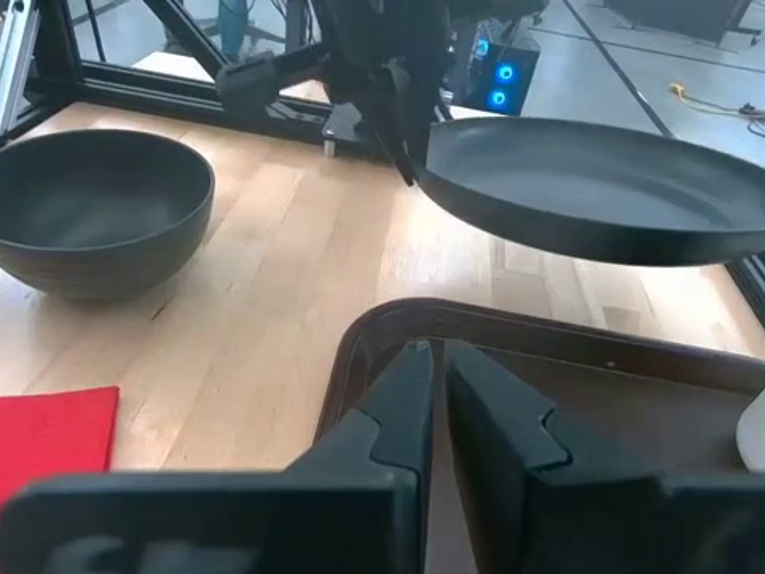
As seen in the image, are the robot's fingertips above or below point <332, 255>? Below.
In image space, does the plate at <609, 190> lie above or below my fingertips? Above.
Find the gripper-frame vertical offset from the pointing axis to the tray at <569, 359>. 127 mm down.
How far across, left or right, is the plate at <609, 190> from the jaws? 145 mm to the right.
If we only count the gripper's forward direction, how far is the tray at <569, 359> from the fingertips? 242 mm.
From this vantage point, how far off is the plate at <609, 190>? 375 mm.
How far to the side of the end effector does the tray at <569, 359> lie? 118 mm to the right.
